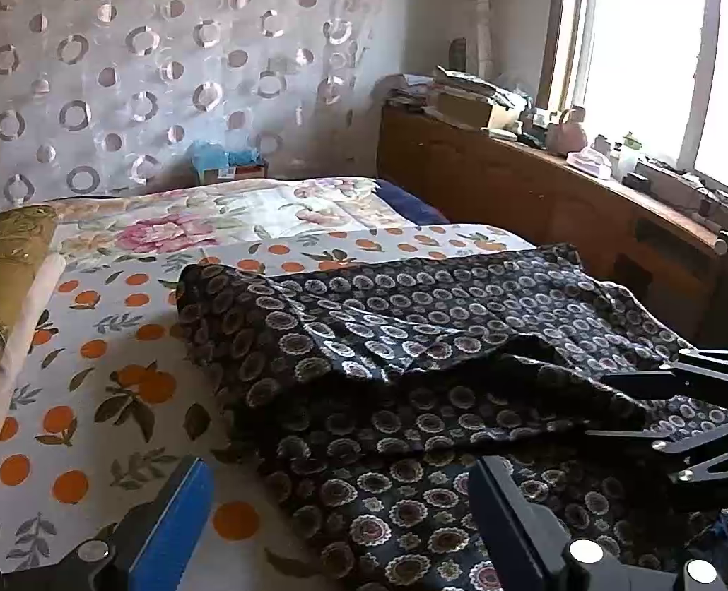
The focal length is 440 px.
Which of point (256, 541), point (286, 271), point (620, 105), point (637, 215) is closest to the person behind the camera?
point (256, 541)

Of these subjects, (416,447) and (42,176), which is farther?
(42,176)

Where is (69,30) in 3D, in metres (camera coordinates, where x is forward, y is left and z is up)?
(1.320, 1.226, 1.221)

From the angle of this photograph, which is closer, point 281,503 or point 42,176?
point 281,503

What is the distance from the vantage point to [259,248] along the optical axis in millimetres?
413

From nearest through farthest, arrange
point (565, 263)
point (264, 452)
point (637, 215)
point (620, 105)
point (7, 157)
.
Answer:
1. point (264, 452)
2. point (565, 263)
3. point (637, 215)
4. point (7, 157)
5. point (620, 105)

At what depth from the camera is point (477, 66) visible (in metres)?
2.043

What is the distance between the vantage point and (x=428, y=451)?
17.9cm

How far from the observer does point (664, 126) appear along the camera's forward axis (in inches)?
58.80

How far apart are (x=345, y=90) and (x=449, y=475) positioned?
229.0cm

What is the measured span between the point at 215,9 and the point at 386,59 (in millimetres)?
951

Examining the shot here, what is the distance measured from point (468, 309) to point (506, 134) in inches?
67.85

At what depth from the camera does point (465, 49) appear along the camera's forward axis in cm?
211.8

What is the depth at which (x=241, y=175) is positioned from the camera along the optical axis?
1860 millimetres

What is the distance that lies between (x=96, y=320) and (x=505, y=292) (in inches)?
13.17

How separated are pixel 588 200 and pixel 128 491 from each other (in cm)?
161.1

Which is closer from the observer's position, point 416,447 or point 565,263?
point 416,447

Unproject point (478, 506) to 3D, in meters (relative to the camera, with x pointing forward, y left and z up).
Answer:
(0.093, -0.028, -0.049)

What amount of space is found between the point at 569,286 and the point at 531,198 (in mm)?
1375

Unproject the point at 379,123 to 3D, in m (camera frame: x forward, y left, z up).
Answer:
(2.332, -0.093, 0.973)

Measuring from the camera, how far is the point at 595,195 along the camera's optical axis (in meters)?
1.381

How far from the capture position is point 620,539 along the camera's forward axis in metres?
0.152

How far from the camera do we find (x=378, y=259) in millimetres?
423
